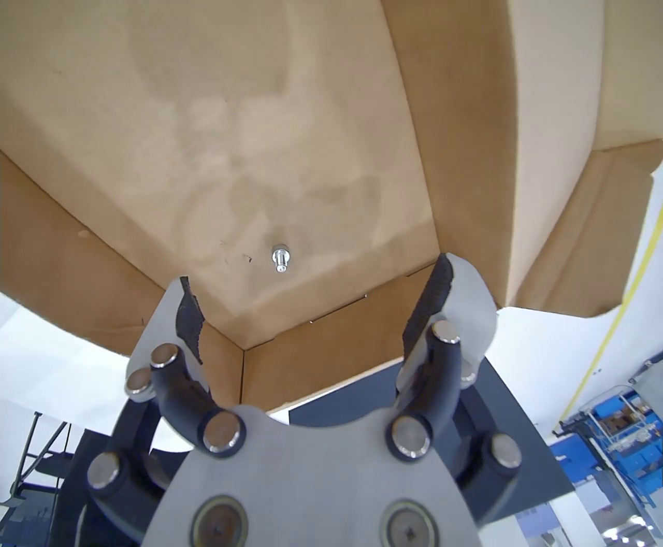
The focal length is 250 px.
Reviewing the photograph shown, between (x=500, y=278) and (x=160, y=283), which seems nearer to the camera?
(x=500, y=278)

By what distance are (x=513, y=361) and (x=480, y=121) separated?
2.790 m

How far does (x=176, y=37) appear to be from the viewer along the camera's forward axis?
0.340ft

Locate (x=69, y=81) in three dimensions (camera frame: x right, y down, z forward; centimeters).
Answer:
(-11.6, -8.6, 10.4)

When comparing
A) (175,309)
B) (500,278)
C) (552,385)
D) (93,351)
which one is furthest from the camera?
(552,385)

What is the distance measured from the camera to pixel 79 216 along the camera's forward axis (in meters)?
0.142

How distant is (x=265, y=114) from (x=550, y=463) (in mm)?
902

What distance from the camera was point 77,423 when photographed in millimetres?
297

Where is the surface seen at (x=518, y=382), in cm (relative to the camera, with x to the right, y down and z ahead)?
(211.8, 123.3, 246.7)

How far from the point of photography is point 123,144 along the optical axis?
12.5 cm

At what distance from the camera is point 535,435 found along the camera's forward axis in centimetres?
57.3

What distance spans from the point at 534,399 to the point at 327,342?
4250 millimetres

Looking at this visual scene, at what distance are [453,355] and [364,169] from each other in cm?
12.0

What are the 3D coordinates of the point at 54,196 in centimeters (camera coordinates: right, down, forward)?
(-15.0, -3.9, 13.3)

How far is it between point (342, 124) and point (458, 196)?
80 millimetres

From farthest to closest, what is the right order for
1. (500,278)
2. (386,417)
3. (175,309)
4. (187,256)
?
1. (187,256)
2. (500,278)
3. (175,309)
4. (386,417)

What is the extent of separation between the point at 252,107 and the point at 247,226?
0.070 metres

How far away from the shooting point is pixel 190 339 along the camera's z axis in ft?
0.307

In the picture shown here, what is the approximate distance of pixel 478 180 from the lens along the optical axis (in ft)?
0.392

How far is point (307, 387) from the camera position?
0.187 m

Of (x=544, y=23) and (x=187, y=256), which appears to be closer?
(x=544, y=23)

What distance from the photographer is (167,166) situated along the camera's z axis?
0.446 feet

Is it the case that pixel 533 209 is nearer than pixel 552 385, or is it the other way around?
pixel 533 209
